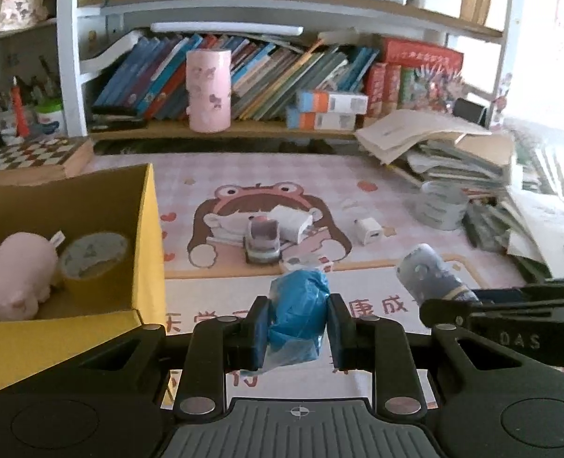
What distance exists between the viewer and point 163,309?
321 mm

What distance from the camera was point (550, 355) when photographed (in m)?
0.102

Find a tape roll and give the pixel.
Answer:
[95,265]

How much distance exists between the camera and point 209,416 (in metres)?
0.058

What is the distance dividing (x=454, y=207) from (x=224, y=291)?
0.352 meters

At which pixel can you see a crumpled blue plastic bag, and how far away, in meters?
(297,317), 0.126 meters

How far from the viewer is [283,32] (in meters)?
0.642

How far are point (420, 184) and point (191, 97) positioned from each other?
474 millimetres

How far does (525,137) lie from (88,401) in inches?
45.95

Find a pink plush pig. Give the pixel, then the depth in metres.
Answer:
[21, 275], 0.281 metres

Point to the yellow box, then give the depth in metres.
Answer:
(42,331), 0.172 metres

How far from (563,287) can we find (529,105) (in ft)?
3.962

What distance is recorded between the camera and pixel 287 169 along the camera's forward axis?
25.23 inches

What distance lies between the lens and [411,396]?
0.200ft

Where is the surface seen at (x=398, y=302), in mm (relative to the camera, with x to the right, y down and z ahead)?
(130, 83, 371)

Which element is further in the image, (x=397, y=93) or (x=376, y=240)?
(x=397, y=93)

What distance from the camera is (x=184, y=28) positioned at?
23.75 inches

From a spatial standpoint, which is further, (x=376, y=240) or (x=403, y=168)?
(x=403, y=168)

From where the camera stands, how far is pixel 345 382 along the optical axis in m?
0.285

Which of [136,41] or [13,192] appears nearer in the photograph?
[13,192]

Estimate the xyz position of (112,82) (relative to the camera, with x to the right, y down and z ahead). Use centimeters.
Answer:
(-38.5, -32.4, 67.0)
